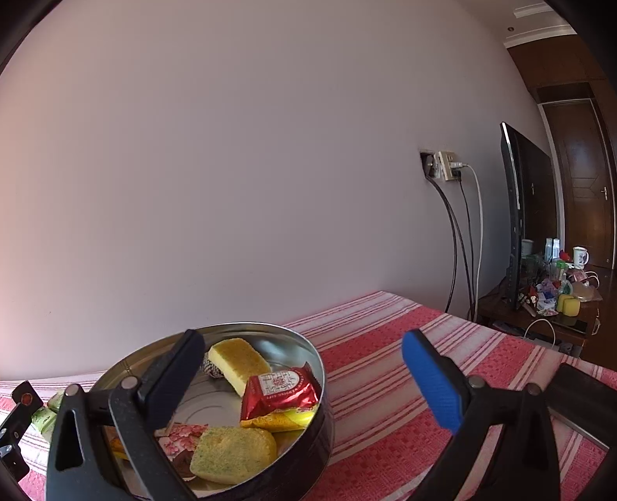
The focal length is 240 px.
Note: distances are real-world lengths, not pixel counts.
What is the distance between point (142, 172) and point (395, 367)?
45.6 centimetres

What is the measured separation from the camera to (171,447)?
0.12 metres

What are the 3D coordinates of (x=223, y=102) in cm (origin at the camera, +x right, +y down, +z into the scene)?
(-14.5, -26.1, 33.9)

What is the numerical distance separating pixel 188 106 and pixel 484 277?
0.98m

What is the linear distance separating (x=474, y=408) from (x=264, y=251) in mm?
371

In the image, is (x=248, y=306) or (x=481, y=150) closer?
(x=248, y=306)

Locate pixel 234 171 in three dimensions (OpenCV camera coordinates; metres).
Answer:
(-0.119, -0.129, 0.362)

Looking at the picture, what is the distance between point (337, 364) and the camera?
0.901 ft

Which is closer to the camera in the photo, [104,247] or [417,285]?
[104,247]

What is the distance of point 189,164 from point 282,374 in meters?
0.33

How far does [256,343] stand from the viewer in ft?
0.93

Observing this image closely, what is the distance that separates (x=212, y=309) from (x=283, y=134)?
1.072 ft

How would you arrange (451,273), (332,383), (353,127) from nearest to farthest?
(332,383) → (353,127) → (451,273)

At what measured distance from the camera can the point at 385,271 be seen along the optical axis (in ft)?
1.63

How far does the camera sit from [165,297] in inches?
13.19

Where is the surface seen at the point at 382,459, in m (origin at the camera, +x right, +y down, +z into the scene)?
(0.060, 0.161, 0.125)

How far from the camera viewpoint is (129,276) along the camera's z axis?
30.8 centimetres

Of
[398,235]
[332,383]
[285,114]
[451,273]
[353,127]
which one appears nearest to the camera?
[332,383]

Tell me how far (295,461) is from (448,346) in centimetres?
23.8

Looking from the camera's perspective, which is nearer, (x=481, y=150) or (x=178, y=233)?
(x=178, y=233)

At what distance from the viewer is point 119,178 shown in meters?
0.29

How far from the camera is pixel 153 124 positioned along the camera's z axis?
29.7 cm

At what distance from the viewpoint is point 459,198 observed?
1.938 feet
